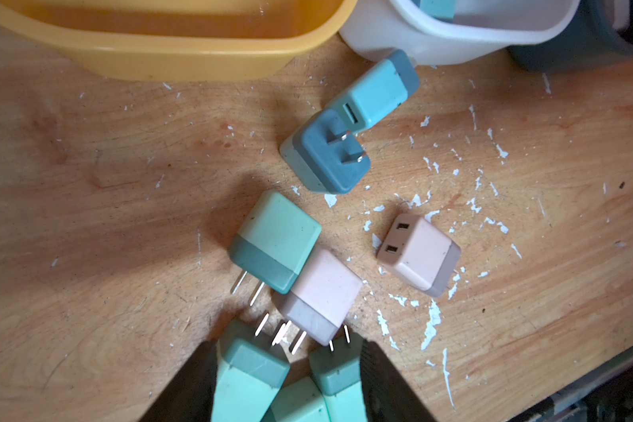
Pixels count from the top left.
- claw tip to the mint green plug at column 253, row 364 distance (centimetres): 6.7
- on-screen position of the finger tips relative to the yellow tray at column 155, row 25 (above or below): below
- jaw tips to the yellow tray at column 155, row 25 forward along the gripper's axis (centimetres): 11.7
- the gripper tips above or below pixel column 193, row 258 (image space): below
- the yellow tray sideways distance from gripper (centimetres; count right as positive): -7.4
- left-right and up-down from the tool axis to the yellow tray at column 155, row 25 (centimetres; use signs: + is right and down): [-7.4, -10.4]
